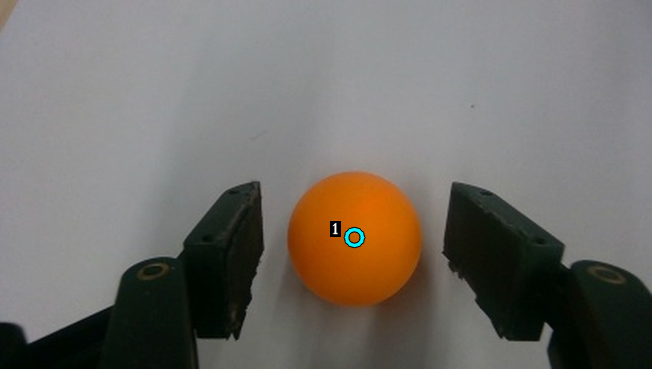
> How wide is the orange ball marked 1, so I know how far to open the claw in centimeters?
Somewhere near 4.0 centimetres.
